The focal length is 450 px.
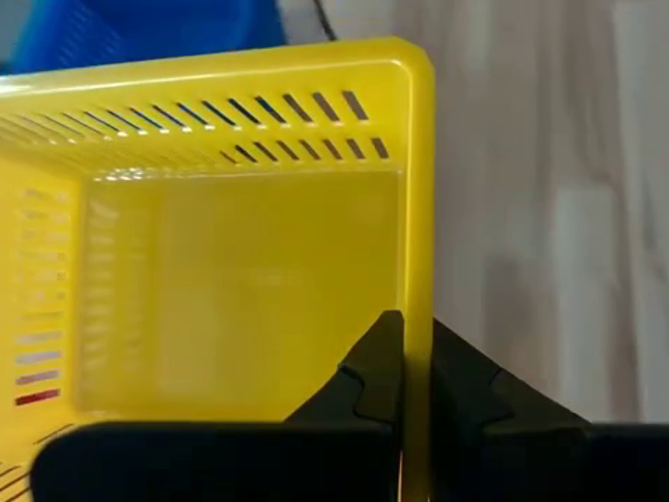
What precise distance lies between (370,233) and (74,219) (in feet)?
0.431

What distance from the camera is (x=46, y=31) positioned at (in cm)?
30.4

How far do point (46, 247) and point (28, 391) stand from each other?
2.27 inches

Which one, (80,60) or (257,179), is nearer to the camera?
(257,179)

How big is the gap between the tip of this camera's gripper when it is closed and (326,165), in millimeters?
79

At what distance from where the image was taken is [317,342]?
0.166 m

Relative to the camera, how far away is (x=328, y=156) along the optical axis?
15.7cm

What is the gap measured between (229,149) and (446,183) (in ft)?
0.608

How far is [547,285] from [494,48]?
0.179 m

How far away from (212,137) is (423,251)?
0.094 metres

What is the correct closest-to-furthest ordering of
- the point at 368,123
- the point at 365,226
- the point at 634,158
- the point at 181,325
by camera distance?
the point at 368,123 → the point at 365,226 → the point at 181,325 → the point at 634,158

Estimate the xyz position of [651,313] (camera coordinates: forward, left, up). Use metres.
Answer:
(0.247, -0.185, -0.036)

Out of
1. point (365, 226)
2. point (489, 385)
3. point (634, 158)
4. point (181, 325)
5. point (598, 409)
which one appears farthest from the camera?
point (634, 158)

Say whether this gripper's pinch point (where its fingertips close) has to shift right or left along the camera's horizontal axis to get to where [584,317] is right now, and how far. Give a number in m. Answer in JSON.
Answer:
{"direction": "right", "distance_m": 0.130}

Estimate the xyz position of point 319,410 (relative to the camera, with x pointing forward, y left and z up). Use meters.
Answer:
(0.061, 0.002, -0.022)

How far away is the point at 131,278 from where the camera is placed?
0.194 m

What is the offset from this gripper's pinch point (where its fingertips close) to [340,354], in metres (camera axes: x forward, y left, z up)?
(0.055, 0.017, -0.017)

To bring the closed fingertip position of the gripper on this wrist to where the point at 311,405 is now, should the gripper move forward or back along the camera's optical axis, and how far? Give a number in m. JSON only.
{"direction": "back", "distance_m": 0.045}

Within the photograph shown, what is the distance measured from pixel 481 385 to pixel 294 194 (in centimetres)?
12.0

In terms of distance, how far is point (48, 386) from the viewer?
0.635 ft

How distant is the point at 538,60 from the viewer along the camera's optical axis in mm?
309

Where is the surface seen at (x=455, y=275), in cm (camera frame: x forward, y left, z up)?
(28.8, -7.9, -1.6)

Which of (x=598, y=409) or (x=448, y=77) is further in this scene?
(x=448, y=77)

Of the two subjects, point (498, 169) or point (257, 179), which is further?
point (498, 169)

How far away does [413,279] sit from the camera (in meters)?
0.086

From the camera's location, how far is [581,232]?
27.0 cm

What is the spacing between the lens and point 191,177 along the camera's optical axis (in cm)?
18.8
